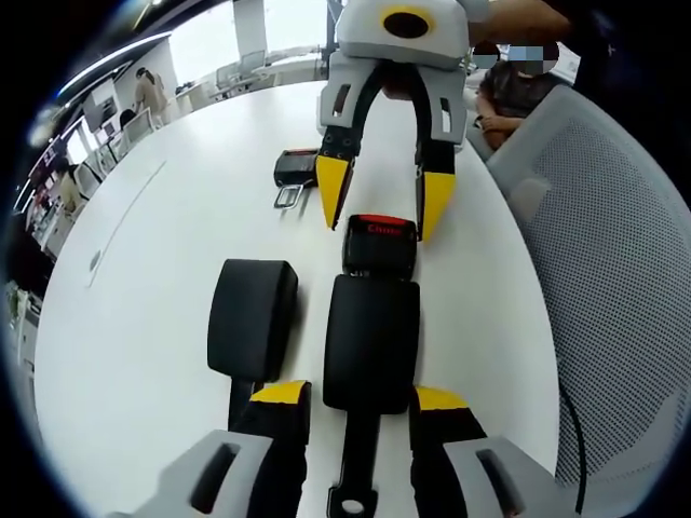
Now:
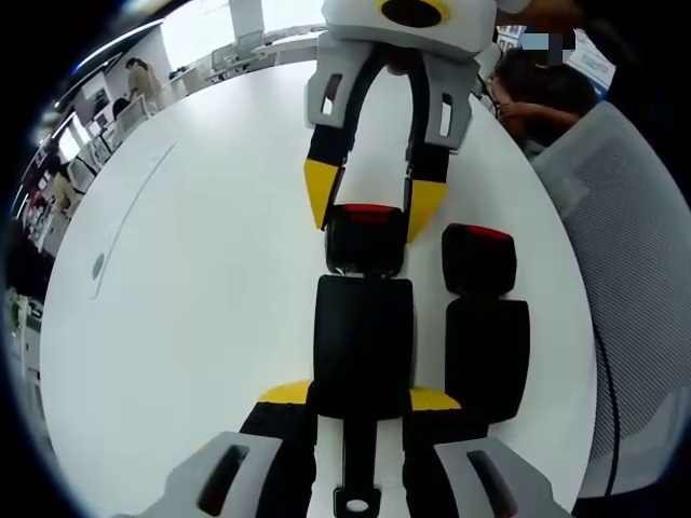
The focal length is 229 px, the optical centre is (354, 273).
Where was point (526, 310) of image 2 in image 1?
[419, 291]
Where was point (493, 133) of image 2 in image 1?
hidden
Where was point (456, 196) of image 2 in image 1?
[381, 196]
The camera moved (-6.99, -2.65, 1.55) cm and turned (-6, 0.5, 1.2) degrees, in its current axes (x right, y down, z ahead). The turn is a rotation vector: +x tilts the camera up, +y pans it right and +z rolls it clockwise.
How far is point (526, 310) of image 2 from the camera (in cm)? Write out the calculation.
Match in image 1: (419, 291)
Lens distortion: too large to triangulate
Depth by eye ≈ 11.0 cm
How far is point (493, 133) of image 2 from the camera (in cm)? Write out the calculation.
Match in image 1: hidden, so can't triangulate
Depth by eye ≈ 24.4 cm
